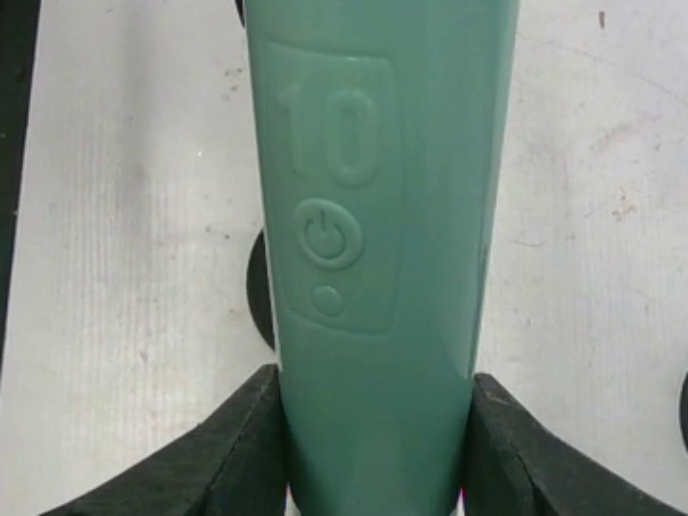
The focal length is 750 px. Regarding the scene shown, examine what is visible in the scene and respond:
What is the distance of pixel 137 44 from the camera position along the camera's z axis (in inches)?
18.10

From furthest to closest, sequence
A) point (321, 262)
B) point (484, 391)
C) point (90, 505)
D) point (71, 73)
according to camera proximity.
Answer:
1. point (71, 73)
2. point (484, 391)
3. point (321, 262)
4. point (90, 505)

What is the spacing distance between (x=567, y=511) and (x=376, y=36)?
5.5 centimetres

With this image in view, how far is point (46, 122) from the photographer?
44.6 cm

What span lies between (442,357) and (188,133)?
0.36 m

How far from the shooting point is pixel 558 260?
0.42m

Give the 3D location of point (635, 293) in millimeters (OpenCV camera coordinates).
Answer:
(168, 20, 419)

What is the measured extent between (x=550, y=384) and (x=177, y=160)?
247 millimetres

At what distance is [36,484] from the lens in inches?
15.38

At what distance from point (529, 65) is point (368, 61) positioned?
40.1cm

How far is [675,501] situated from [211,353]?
0.27 meters

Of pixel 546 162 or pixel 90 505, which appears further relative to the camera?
pixel 546 162

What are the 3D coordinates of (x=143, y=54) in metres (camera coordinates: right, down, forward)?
(-0.119, -0.121, 0.458)

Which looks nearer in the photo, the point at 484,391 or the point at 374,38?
the point at 374,38

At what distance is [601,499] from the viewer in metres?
0.08

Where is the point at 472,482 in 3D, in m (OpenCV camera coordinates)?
(0.021, 0.036, 0.118)

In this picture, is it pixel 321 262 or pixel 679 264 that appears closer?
pixel 321 262

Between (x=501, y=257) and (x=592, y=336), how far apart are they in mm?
68

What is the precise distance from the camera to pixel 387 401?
0.11 meters

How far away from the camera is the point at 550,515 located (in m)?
0.07

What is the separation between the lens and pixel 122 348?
410mm

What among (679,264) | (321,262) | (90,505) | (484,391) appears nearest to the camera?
(90,505)

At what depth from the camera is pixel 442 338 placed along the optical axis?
0.11 metres
